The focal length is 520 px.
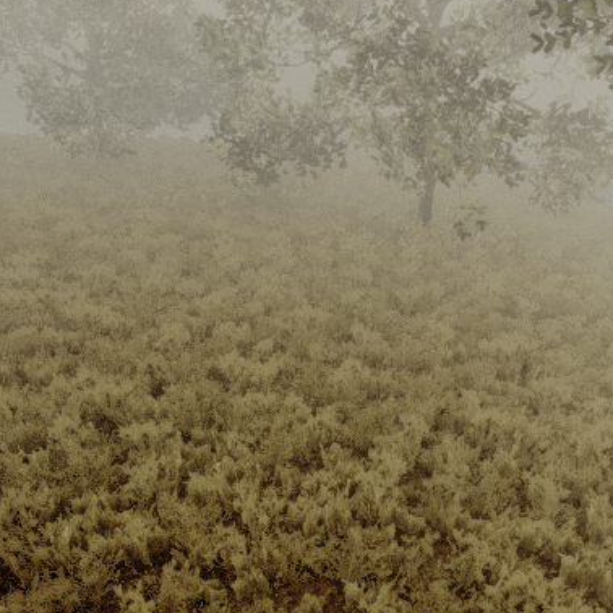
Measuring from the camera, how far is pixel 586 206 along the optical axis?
65.5 feet

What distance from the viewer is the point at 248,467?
20.1 ft

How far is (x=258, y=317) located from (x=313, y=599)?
6180 millimetres

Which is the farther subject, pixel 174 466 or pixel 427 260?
pixel 427 260

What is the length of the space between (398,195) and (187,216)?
346 inches

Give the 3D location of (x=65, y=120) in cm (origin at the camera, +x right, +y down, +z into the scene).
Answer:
(-846, -661, 2094)

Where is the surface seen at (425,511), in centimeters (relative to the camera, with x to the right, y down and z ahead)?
(135, 231, 554)

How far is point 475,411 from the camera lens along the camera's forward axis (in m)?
6.82

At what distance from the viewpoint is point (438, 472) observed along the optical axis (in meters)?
5.95

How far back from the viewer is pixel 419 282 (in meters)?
10.5

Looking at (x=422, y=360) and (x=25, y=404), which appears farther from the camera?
(x=422, y=360)

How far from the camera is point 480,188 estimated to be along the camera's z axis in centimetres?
2363

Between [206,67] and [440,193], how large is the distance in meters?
11.5

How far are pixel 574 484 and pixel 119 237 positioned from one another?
1234 cm

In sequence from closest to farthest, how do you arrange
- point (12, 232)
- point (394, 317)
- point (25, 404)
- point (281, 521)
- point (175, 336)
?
point (281, 521) < point (25, 404) < point (175, 336) < point (394, 317) < point (12, 232)

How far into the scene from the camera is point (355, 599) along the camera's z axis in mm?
4116

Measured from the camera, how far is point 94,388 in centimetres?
703

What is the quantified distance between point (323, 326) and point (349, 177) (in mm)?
15244

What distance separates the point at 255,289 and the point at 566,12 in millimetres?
7243

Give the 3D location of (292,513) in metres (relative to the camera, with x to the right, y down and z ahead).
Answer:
(-0.12, 2.18, 5.38)

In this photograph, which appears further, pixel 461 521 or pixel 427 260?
pixel 427 260

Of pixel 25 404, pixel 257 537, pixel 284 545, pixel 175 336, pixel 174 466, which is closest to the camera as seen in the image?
pixel 284 545
